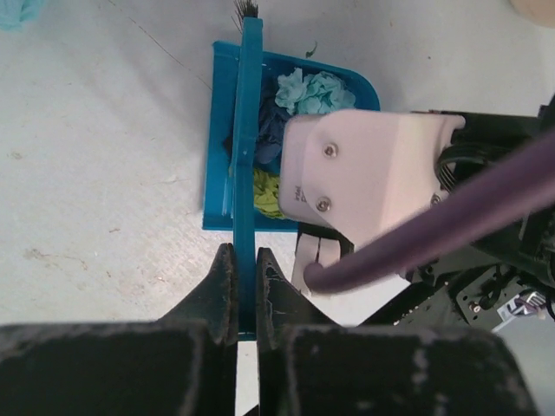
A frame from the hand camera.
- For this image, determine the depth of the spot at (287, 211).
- 150 millimeters.
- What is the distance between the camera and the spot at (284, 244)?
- 316 millimeters.
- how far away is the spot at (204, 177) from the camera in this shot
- 269 millimeters.
